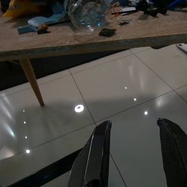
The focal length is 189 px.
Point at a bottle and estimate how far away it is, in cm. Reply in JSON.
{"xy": [86, 7], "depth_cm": 33.3}
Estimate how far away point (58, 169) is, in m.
0.804
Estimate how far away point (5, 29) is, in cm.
37.5
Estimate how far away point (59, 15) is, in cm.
37.6
